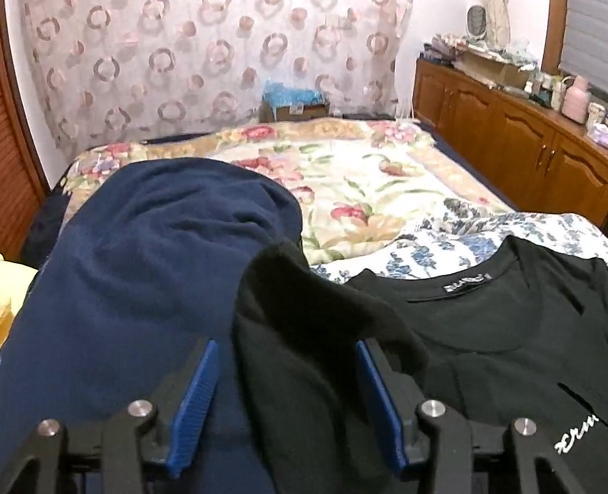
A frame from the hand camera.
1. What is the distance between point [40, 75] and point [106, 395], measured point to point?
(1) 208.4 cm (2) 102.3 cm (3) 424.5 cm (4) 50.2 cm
(1)
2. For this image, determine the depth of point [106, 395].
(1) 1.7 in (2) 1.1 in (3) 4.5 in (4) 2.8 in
(3)
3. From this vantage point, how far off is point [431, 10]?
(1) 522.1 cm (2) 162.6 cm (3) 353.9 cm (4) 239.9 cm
(2)
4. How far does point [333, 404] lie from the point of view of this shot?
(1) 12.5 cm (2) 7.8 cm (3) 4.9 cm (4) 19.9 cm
(1)
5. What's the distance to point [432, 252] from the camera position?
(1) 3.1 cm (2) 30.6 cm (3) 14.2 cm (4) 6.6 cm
(2)
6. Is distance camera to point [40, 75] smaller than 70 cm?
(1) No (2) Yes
(1)
